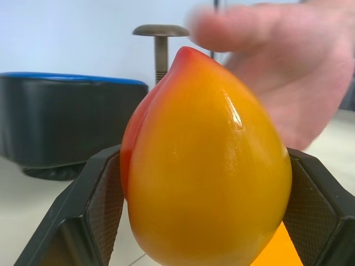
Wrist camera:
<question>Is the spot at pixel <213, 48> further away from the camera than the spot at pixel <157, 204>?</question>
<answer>Yes.</answer>
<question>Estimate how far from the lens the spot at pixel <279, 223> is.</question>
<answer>74 mm.</answer>
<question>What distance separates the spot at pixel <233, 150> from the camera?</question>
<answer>62 mm.</answer>
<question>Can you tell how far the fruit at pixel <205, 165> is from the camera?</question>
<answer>63 mm.</answer>
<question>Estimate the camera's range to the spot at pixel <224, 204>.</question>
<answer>63 mm.</answer>
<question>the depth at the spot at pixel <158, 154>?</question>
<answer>65 mm.</answer>
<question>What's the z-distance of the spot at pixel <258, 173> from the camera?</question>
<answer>63 mm.</answer>
